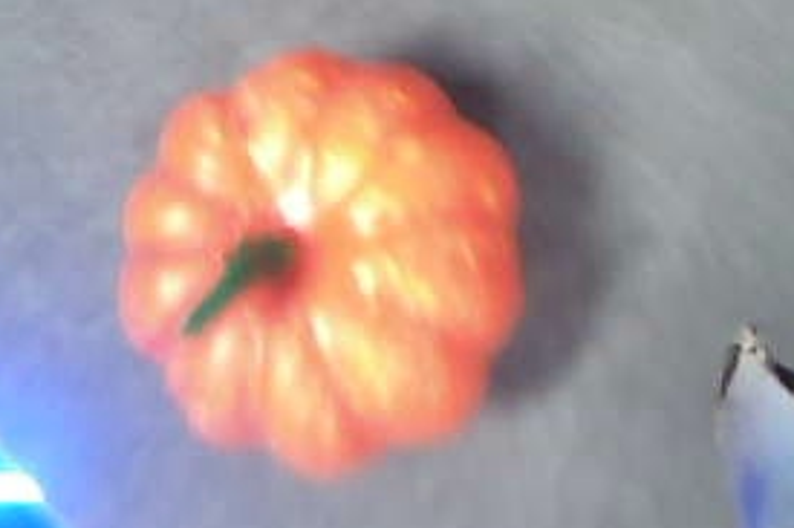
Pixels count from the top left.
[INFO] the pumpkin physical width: 8.1 centimetres
